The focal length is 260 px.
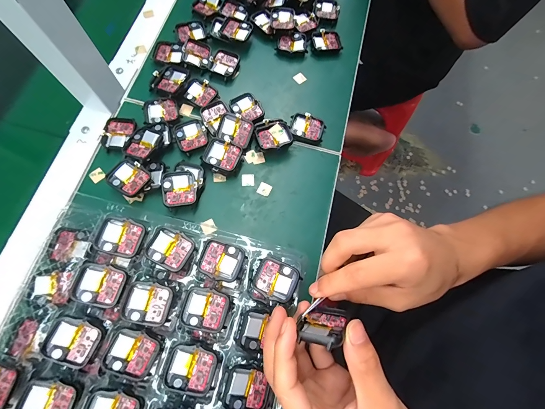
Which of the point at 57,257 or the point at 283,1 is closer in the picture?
the point at 57,257

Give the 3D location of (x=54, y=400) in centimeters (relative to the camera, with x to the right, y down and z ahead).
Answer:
(-19.0, 17.1, 22.9)

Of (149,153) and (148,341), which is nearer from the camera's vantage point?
(148,341)

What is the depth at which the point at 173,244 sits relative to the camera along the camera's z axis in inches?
10.82

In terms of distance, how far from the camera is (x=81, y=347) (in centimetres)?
24.6

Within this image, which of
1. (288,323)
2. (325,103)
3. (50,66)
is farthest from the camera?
(325,103)

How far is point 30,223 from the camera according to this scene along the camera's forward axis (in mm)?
301

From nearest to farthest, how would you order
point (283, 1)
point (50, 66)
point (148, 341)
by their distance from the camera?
point (148, 341) → point (50, 66) → point (283, 1)

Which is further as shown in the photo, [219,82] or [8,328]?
[219,82]

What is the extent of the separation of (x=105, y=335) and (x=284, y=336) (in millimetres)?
184

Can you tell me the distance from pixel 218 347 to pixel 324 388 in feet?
0.337

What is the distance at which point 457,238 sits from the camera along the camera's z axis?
257 millimetres

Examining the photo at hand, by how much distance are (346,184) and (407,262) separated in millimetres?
979

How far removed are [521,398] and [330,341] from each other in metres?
0.212

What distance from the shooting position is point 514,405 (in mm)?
241

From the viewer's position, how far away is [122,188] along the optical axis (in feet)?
0.981

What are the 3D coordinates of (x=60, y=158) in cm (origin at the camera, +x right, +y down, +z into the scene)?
(-26.1, -5.7, 32.3)

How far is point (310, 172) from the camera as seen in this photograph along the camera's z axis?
340 mm

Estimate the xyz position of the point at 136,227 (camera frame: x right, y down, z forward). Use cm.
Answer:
(-14.5, 2.5, 27.9)

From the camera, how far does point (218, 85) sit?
37.3 centimetres

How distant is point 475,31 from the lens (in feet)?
1.298

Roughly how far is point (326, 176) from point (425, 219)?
96.4 cm

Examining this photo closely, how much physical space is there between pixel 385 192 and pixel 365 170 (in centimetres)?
13.2
